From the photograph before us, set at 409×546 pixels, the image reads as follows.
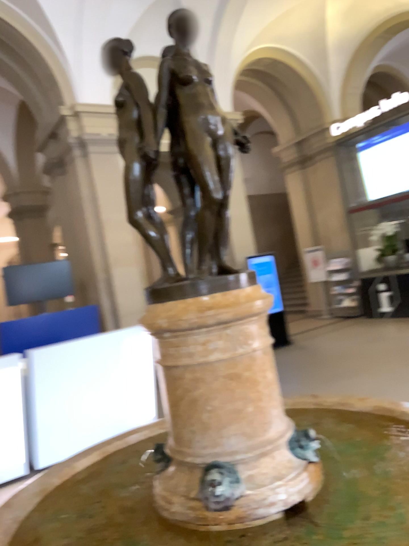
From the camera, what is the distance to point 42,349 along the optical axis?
4500 millimetres

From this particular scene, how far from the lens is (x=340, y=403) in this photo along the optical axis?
240cm

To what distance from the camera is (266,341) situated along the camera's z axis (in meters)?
1.65

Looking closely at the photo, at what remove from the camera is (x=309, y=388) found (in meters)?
2.75

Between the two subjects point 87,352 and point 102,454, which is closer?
point 102,454

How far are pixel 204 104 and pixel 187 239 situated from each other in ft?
1.76

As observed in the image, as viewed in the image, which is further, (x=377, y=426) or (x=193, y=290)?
(x=377, y=426)

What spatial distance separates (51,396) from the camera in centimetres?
452

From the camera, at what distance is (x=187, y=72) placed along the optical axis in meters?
1.63

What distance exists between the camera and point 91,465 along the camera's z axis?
2.24 metres

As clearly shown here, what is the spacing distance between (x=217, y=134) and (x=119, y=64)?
49 cm

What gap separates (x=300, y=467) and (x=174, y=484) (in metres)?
0.45

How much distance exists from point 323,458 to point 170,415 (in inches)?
29.0

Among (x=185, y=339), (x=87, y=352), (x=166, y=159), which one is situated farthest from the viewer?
(x=87, y=352)

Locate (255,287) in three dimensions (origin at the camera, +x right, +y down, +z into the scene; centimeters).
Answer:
(18, 6, 165)

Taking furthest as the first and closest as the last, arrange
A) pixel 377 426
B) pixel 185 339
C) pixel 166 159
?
pixel 377 426
pixel 166 159
pixel 185 339

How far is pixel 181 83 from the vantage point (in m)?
1.63

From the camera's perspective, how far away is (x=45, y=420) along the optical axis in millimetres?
4445

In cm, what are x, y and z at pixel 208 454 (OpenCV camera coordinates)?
(1, 63, 159)

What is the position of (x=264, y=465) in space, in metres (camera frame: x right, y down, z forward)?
(0.20, 0.66, 1.58)

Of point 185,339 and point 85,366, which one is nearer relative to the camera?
point 185,339

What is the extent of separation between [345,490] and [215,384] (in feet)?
2.15

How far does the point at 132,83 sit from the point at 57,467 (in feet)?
5.68
